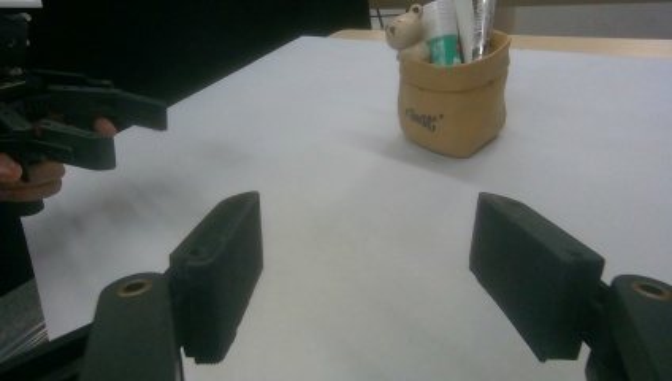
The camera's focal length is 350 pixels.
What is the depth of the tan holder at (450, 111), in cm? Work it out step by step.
True size ≈ 7.4 cm
Opposite edges: (400, 89), (503, 95)
Size in pixels = sqrt((503 - 400)^2 + (95 - 89)^2) = 103 px
Distance = focal length * true size / size in pixels = 350 * 7.4 / 103 = 25.1 cm
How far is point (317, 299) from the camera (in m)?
0.204
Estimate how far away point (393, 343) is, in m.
0.174
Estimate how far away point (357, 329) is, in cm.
18.4
